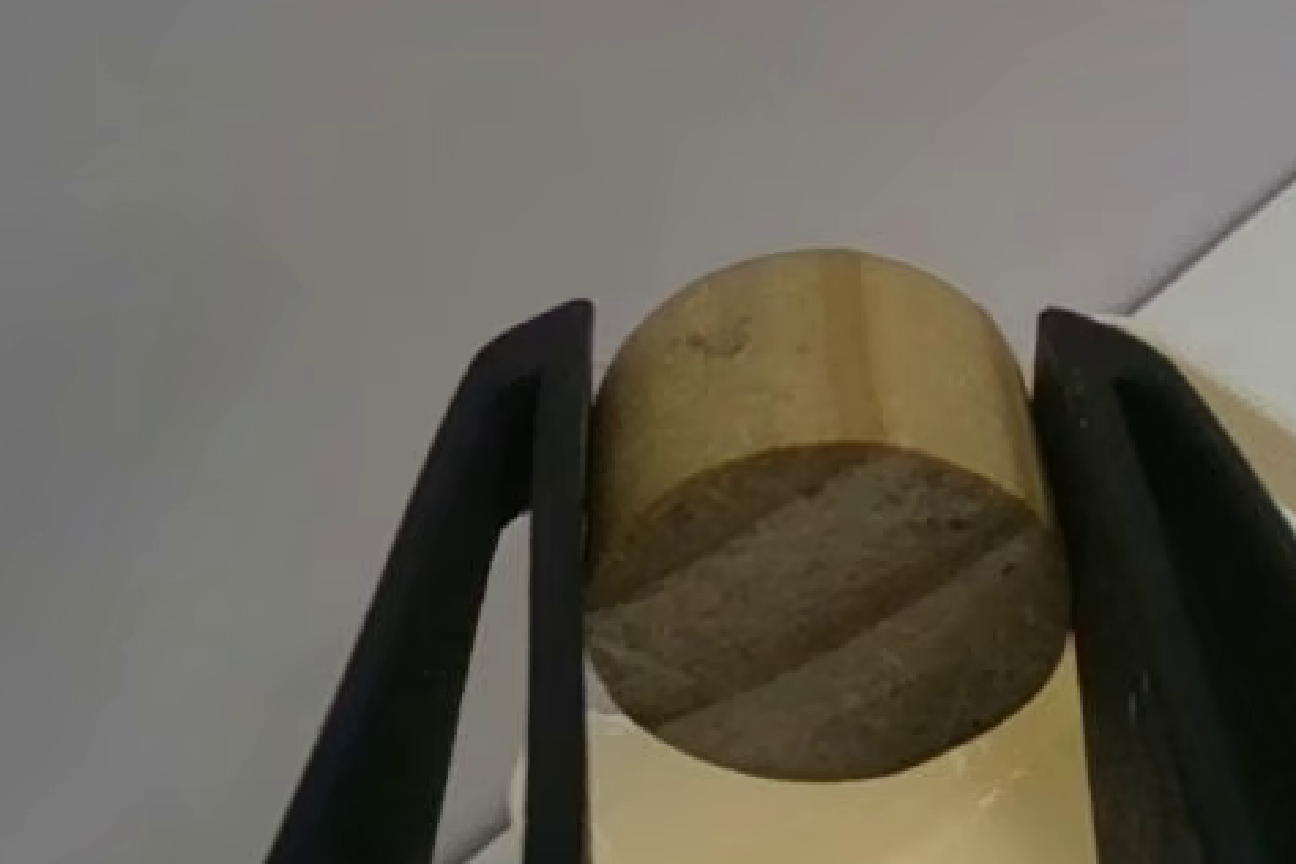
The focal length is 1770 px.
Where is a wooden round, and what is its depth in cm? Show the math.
Location: (829, 548)
Edge pixels: (828, 252), (828, 777)
Apparent size = 777 - 252 = 525 px
Real size ≈ 3.6 cm
Depth = focal length * real size / apparent size = 1770 * 3.6 / 525 = 12.1 cm
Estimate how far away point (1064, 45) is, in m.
0.332
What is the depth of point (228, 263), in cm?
23.3
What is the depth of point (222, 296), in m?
0.236
